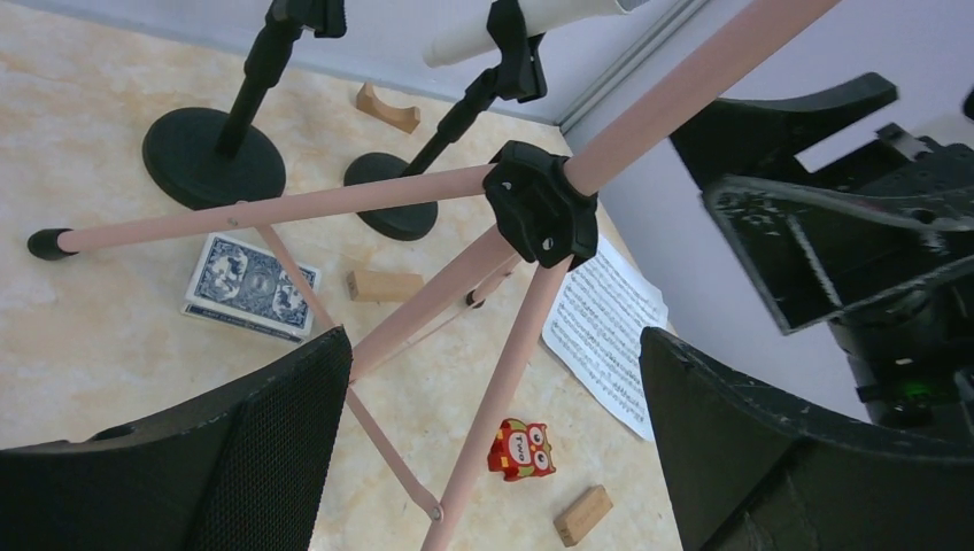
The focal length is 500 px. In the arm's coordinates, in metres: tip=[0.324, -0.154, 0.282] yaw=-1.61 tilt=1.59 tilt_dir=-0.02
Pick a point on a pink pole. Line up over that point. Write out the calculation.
Pink pole: pixel (711, 56)
Where the gripper would land: (241, 532)
Gap right in the picture ≈ 0.034 m
Gap up in the picture ≈ 0.090 m
Picture right, in the arm's axes = (cos(yaw), sin(yaw)) = (cos(-1.61), sin(-1.61)) = (-0.039, -0.999)
Picture up, in the arm's axes = (-sin(yaw), cos(yaw)) = (0.999, -0.039)
Move = gap right × picture right + gap up × picture up = 0.034 × (-0.039, -0.999) + 0.090 × (0.999, -0.039) = (0.089, -0.037) m
New position = tip + move = (0.324, -0.154) + (0.089, -0.037) = (0.413, -0.191) m
Distance to move = √(0.089² + (-0.037)²) = 0.096 m
Already lined up (within 0.02 m)? 0.096 ≥ 0.02, so no
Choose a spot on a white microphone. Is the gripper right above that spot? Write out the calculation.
White microphone: pixel (461, 43)
Where the gripper would land: (241, 532)
Gap right in the picture ≈ 0.013 m
Gap up in the picture ≈ 0.361 m
Picture right, in the arm's axes = (cos(yaw), sin(yaw)) = (cos(-1.61), sin(-1.61)) = (-0.039, -0.999)
Picture up, in the arm's axes = (-sin(yaw), cos(yaw)) = (0.999, -0.039)
Move = gap right × picture right + gap up × picture up = 0.013 × (-0.039, -0.999) + 0.361 × (0.999, -0.039) = (0.360, -0.027) m
New position = tip + move = (0.324, -0.154) + (0.360, -0.027) = (0.684, -0.181) m
Distance to move = √(0.360² + (-0.027)²) = 0.361 m
Lined up (within 0.02 m)? 0.361 ≥ 0.02, so no
